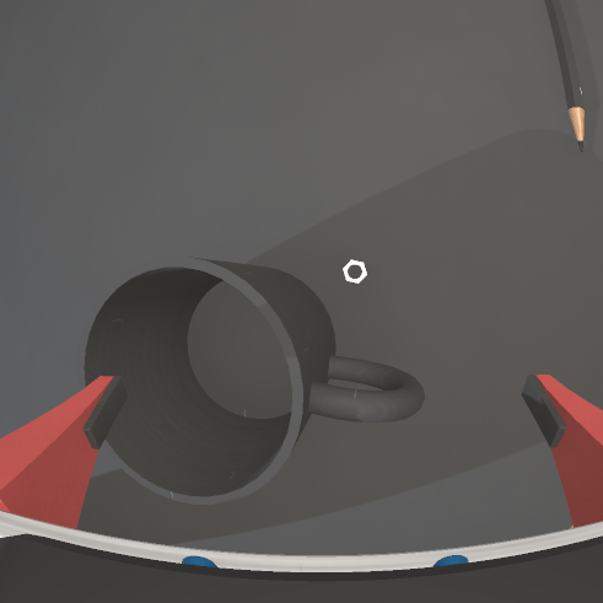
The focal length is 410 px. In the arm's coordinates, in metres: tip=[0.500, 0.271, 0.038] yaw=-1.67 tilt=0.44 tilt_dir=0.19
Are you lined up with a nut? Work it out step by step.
Nut: pixel (346, 272)
Going straight down, the gripper lands at: (349, 341)
Error right in the image ≈ -0.001 m
Error up in the image ≈ 0.032 m
Image right, in the arm's axes = (cos(yaw), sin(yaw)) = (cos(-1.67), sin(-1.67)) = (-0.099, -0.995)
Image up, in the arm's axes = (-sin(yaw), cos(yaw)) = (0.995, -0.099)
Move = error right * image right + error up * image up = -0.001 * (-0.099, -0.995) + 0.032 * (0.995, -0.099) = (0.032, -0.002) m
New position = tip + move = (0.500, 0.271) + (0.032, -0.002) = (0.532, 0.269) m
Length of the move = sqrt(0.032^2 + (-0.002)^2) = 0.032 m
Lined up (within 0.02 m)? 0.032 >= 0.02, so no
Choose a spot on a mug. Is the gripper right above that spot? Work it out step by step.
Mug: pixel (224, 375)
Going straight down, the gripper lands at: (349, 341)
Error right in the image ≈ -0.060 m
Error up in the image ≈ -0.017 m
Image right, in the arm's axes = (cos(yaw), sin(yaw)) = (cos(-1.67), sin(-1.67)) = (-0.099, -0.995)
Image up, in the arm's axes = (-sin(yaw), cos(yaw)) = (0.995, -0.099)
Move = error right * image right + error up * image up = -0.060 * (-0.099, -0.995) + (-0.017) * (0.995, -0.099) = (-0.011, 0.061) m
New position = tip + move = (0.500, 0.271) + (-0.011, 0.061) = (0.489, 0.332) m
Length of the move = sqrt((-0.011)^2 + 0.061^2) = 0.062 m
Lined up (within 0.02 m)? 0.062 >= 0.02, so no
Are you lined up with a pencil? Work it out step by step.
Pencil: pixel (567, 68)
Going straight down, the gripper lands at: (349, 341)
Error right in the image ≈ 0.112 m
Error up in the image ≈ 0.139 m
Image right, in the arm's axes = (cos(yaw), sin(yaw)) = (cos(-1.67), sin(-1.67)) = (-0.099, -0.995)
Image up, in the arm's axes = (-sin(yaw), cos(yaw)) = (0.995, -0.099)
Move = error right * image right + error up * image up = 0.112 * (-0.099, -0.995) + 0.139 * (0.995, -0.099) = (0.127, -0.125) m
New position = tip + move = (0.500, 0.271) + (0.127, -0.125) = (0.627, 0.146) m
Length of the move = sqrt(0.127^2 + (-0.125)^2) = 0.178 m
Lined up (within 0.02 m)? 0.178 >= 0.02, so no
